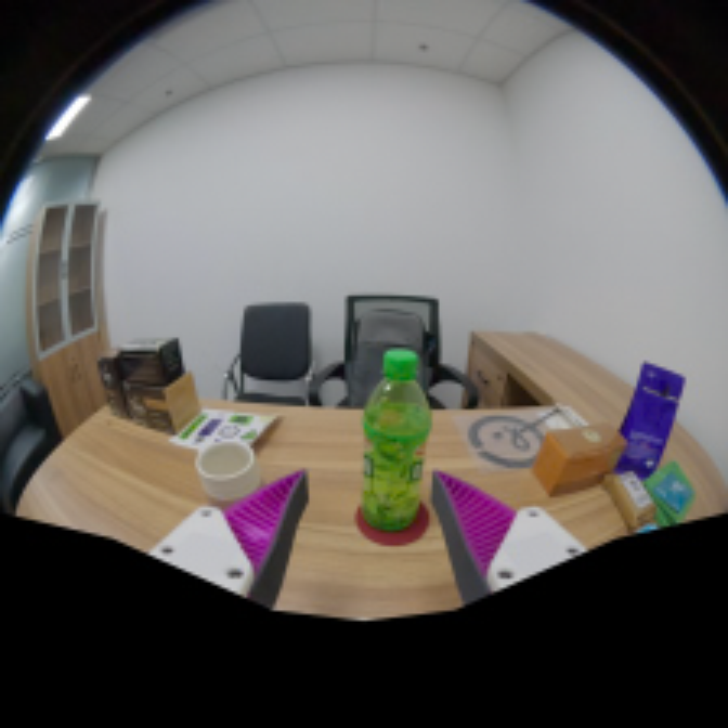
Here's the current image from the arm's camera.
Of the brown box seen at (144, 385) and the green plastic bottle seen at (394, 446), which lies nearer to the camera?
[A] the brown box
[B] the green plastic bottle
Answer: [B]
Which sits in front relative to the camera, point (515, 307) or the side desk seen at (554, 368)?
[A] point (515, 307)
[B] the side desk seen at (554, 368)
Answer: [B]
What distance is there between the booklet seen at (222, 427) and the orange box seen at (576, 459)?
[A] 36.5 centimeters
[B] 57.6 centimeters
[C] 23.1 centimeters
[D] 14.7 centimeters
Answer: [B]
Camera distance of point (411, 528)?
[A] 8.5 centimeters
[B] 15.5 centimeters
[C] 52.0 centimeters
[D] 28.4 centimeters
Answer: [D]
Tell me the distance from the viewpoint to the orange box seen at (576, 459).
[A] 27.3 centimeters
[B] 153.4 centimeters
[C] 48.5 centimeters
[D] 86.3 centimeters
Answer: [A]
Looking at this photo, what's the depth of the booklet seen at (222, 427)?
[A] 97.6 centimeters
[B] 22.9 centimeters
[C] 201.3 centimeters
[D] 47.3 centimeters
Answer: [D]
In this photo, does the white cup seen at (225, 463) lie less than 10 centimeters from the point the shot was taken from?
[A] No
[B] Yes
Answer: [A]
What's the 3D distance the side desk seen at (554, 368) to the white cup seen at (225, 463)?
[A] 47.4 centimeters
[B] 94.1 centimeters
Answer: [B]
